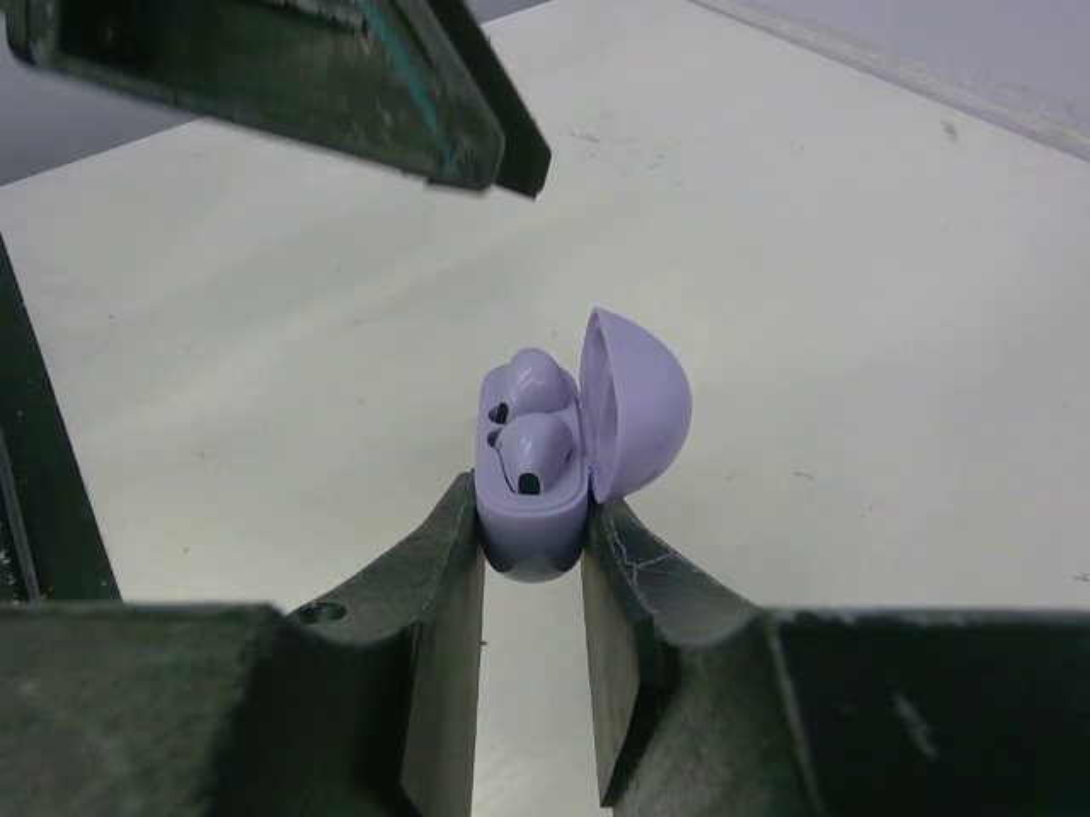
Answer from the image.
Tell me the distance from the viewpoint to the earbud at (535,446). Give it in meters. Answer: 0.114
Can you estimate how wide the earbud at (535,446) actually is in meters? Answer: 0.013
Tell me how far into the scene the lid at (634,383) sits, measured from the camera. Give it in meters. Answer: 0.111
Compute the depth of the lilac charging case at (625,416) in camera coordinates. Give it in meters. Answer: 0.107
